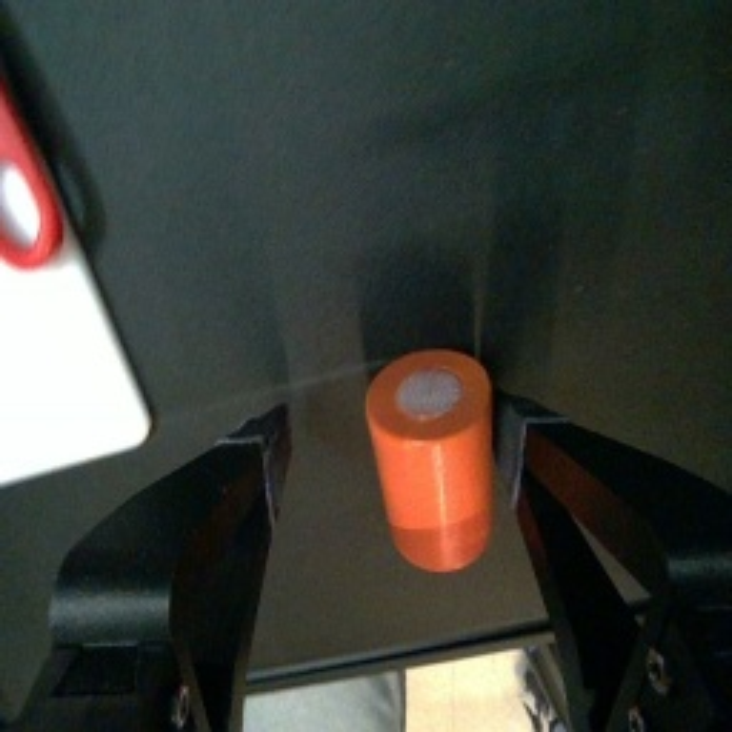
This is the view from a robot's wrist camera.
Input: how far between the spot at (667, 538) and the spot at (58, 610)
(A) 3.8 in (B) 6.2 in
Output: (A) 3.8 in
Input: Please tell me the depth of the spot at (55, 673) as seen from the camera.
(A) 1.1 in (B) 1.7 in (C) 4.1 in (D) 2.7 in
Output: (D) 2.7 in
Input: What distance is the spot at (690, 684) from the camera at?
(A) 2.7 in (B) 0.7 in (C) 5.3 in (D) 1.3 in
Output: (A) 2.7 in
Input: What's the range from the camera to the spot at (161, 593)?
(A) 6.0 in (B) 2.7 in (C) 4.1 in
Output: (B) 2.7 in
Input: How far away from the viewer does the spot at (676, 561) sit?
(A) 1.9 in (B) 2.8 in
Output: (B) 2.8 in
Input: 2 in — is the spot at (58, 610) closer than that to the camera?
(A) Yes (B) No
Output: (B) No
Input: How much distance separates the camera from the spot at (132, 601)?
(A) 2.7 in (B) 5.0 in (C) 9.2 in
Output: (A) 2.7 in
